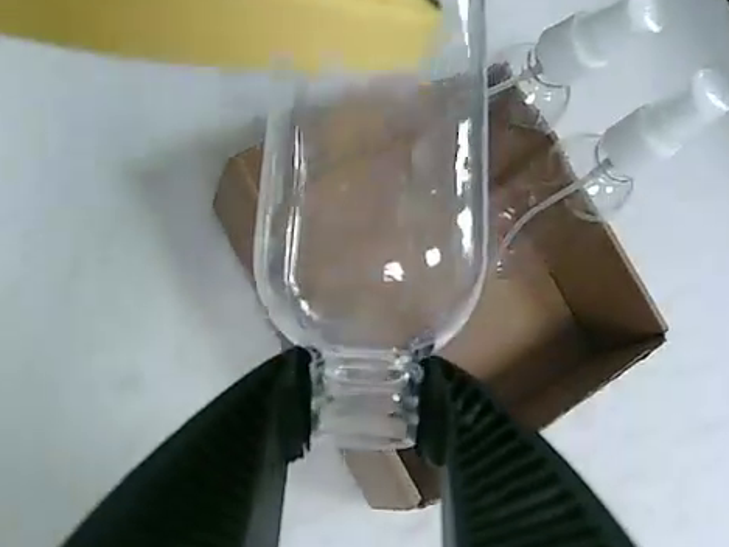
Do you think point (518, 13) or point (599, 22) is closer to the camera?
point (599, 22)
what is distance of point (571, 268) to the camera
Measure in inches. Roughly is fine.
13
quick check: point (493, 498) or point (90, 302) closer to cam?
point (493, 498)
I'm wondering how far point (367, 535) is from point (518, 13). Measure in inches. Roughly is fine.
12
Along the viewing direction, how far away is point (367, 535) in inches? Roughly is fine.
12
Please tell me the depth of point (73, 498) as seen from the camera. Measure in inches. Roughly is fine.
11
